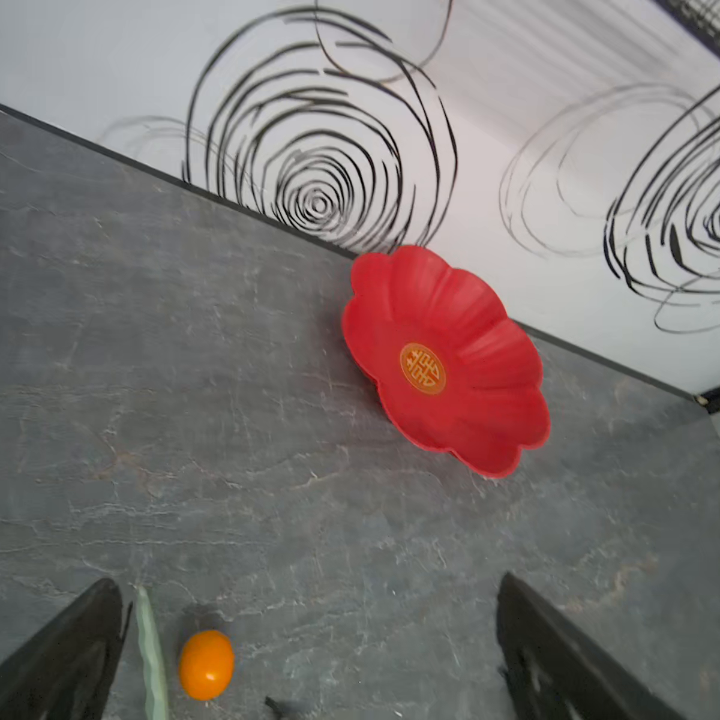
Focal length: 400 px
Depth of the red scalloped fruit bowl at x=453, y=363 from the viewer? -> around 48.0 centimetres
Please say whether the red scalloped fruit bowl lies to the right of the robot's hand. Reply YES or NO. -> YES
